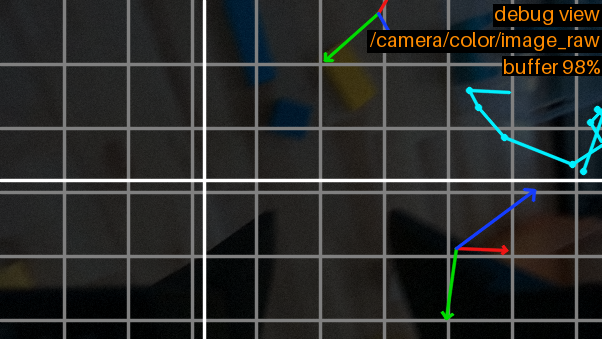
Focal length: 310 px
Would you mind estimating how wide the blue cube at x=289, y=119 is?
about 3.5cm
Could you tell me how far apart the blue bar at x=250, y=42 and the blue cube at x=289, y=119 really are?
about 7.4cm
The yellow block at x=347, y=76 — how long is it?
about 6.1cm
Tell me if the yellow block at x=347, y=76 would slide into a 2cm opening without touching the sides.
no
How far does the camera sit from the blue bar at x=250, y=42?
about 26.5cm
